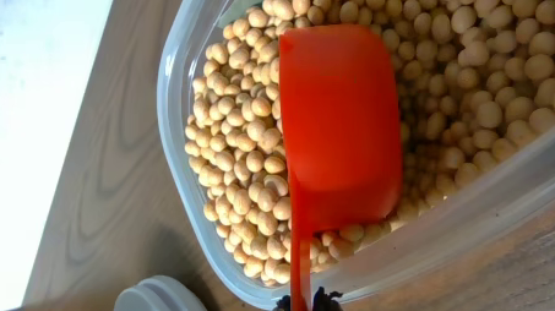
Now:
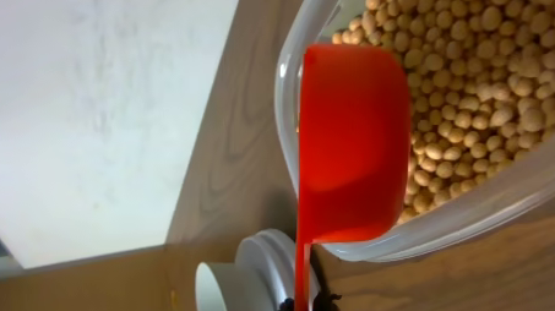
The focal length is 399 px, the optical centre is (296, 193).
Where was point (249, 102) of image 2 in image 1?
[125, 127]
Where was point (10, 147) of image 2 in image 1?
out of view
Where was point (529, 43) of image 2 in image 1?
[470, 27]
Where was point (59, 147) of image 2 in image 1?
out of view
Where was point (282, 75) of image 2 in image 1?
[167, 74]
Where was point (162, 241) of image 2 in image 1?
[18, 304]
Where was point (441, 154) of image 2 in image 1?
hidden
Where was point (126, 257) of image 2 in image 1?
out of view
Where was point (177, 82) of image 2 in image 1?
[31, 106]
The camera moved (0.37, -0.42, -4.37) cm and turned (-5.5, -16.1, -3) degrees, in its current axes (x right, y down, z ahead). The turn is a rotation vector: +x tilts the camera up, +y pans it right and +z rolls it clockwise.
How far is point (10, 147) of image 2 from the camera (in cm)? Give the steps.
Same point in image 1: out of view, so can't triangulate
Estimated depth: about 55.8 cm
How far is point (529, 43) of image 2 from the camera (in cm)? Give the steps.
Same point in image 1: (470, 27)
Lens distortion: small
Without the rotation = (470, 27) rotated by (5.5, 16.1, 3) degrees = (654, -44)
Shift in x = 654 - 529 = 125 px
Pixels from centre = 654 - 296 = 358 px
Depth = (focal length * move right - pixels from centre * move ahead) / shift = (399 * 0.37 - 358 * (-4.37)) / 125 = (147.63 - (-1564.46)) / 125 = 1712.09 / 125 = 13.7 cm
